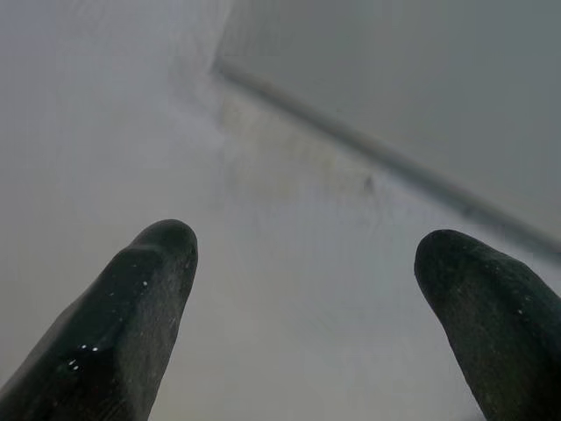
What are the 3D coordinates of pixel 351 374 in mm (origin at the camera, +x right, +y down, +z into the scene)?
(46, 112, 239)

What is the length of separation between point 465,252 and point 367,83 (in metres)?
0.092

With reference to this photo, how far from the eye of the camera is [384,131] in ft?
0.522

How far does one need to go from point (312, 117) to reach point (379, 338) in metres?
0.143

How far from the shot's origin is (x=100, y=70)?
0.539 ft

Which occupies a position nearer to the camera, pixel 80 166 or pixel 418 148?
pixel 418 148

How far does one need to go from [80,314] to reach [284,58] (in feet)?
0.418

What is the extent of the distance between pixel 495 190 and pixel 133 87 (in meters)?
0.176

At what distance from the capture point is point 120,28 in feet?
0.507

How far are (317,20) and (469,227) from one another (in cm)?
12.1

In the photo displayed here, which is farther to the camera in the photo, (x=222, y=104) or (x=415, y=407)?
(x=415, y=407)

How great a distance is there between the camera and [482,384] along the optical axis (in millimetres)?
71

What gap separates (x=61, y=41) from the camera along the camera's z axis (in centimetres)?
16.0

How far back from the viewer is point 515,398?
62mm

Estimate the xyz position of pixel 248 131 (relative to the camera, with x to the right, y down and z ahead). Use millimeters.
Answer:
(-17, -37, 170)

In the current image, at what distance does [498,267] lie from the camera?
7.4 centimetres

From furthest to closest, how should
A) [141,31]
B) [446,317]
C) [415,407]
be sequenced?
[415,407] > [141,31] > [446,317]

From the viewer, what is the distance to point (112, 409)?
0.192ft

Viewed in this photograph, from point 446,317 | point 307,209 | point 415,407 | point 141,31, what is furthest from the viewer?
point 415,407

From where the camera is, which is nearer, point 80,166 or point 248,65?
point 248,65

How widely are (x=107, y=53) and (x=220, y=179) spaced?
76mm

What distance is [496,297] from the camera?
0.068 metres

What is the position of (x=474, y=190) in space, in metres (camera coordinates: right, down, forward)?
(0.090, -0.008, 0.166)
